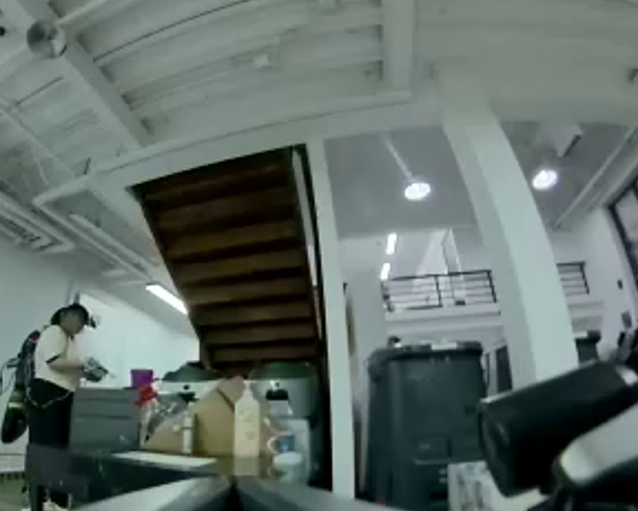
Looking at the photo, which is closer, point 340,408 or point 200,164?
point 340,408

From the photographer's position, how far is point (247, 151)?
2.24m

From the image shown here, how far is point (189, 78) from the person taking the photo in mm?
1927

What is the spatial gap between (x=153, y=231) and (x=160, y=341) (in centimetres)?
270.6

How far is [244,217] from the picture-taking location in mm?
2741

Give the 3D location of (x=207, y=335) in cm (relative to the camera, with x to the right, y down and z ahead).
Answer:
(-119.7, 86.2, 340.7)

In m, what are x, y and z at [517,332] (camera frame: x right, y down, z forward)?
(0.926, 0.322, 1.490)

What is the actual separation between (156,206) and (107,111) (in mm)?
1043

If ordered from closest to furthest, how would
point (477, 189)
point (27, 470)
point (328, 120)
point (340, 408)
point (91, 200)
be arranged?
point (27, 470)
point (340, 408)
point (477, 189)
point (328, 120)
point (91, 200)

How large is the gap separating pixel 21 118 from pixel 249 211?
187.0cm

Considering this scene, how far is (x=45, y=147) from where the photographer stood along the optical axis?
183.6 centimetres

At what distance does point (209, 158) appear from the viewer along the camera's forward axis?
87.65 inches

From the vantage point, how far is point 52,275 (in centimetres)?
281.0

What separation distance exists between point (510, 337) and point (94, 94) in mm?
2581

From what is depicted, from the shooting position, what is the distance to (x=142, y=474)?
77.2 cm

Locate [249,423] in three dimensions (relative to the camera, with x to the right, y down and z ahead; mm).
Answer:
(-255, 672, 1202)

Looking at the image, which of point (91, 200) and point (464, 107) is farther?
point (91, 200)

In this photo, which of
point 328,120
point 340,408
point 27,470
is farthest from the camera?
point 328,120

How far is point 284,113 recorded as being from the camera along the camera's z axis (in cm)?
205.1

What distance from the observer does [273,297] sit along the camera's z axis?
127.22 inches

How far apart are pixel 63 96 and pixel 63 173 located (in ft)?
2.75

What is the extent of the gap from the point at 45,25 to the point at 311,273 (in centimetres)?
258.9

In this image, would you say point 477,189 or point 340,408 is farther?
point 477,189
